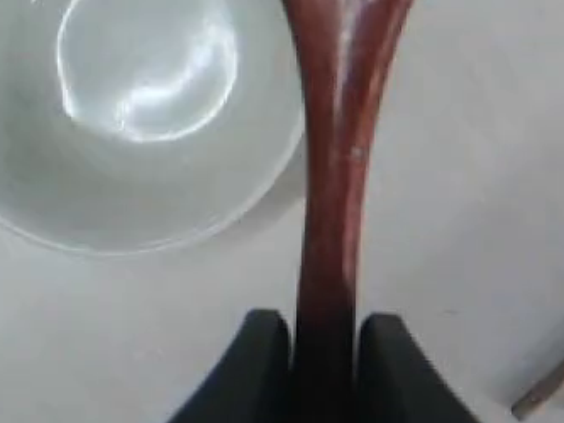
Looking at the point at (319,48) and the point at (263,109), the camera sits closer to the point at (319,48).
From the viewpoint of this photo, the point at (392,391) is 9.4 cm away.
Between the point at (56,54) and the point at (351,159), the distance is 21.2 cm.
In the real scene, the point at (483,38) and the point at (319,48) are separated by 19.1 cm, point to point.
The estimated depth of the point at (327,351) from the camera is 11.4 cm.
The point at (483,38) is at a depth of 28.6 cm.
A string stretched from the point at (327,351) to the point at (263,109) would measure 17.2 cm.
